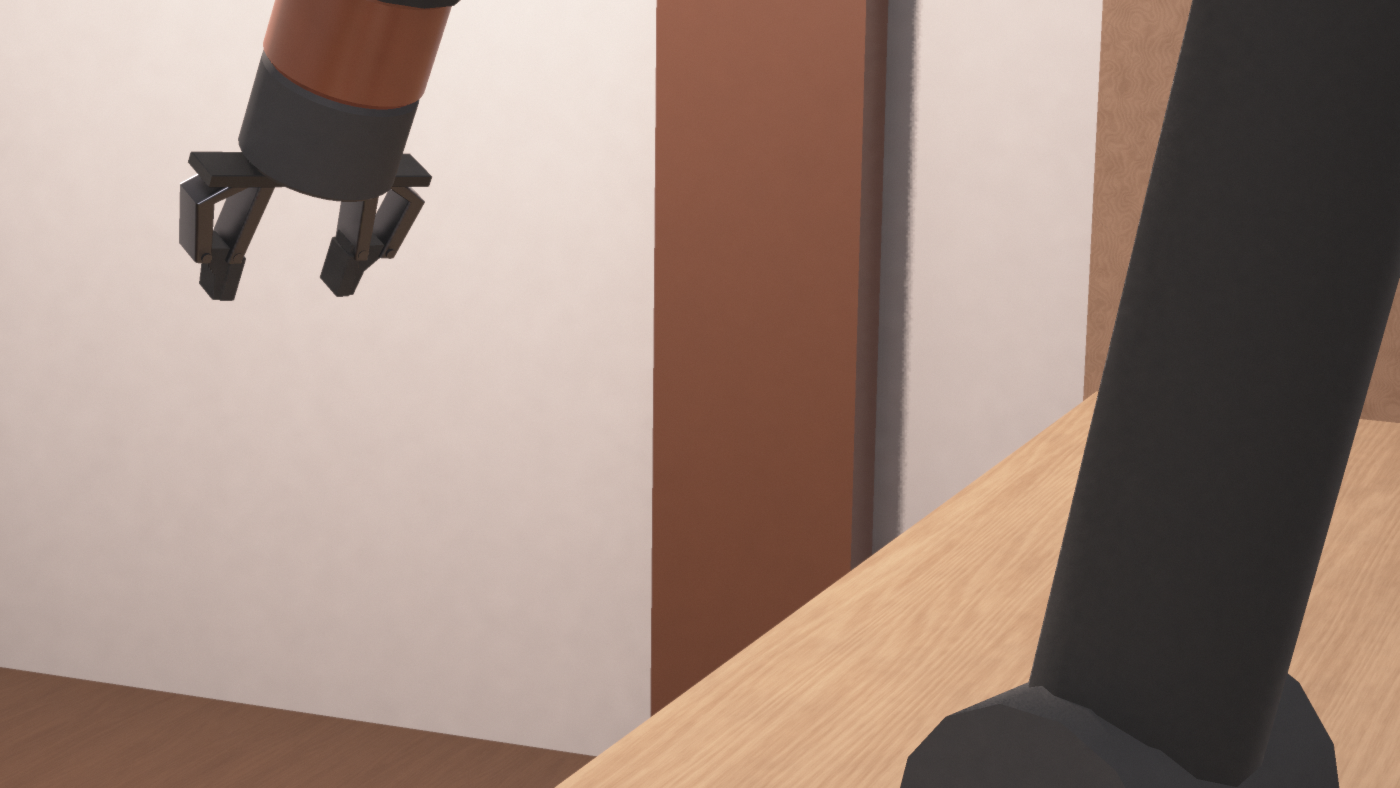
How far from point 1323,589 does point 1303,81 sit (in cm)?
93.5

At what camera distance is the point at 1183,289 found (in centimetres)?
70.0

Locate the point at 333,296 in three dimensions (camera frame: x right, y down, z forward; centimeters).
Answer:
(-56.0, -14.9, 364.2)

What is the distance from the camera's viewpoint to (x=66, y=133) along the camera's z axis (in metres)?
3.748

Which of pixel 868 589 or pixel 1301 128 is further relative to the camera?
pixel 868 589

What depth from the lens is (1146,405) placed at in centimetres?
71.5

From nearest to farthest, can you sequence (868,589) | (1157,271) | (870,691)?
(1157,271), (870,691), (868,589)

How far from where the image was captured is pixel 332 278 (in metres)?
1.074

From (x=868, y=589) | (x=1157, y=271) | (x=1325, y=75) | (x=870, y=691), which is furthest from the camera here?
(x=868, y=589)

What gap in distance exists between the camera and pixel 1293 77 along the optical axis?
26.28 inches

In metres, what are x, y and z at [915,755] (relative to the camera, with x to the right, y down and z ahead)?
(0.070, 0.118, 0.776)

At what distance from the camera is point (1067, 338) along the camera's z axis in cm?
325.9

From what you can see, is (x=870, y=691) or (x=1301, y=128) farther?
(x=870, y=691)

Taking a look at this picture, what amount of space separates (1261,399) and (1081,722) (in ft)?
0.384

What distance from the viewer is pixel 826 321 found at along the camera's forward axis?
326.6 centimetres

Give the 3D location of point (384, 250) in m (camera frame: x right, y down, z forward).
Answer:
(-0.142, -0.065, 1.073)

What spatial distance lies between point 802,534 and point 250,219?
2.370 meters

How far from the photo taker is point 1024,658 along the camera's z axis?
4.612 ft

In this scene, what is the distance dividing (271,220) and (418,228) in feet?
0.822

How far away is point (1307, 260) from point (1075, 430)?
129.2cm

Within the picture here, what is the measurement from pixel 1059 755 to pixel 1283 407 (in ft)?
0.422

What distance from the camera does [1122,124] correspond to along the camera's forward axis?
2.055m

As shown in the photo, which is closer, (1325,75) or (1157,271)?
(1325,75)
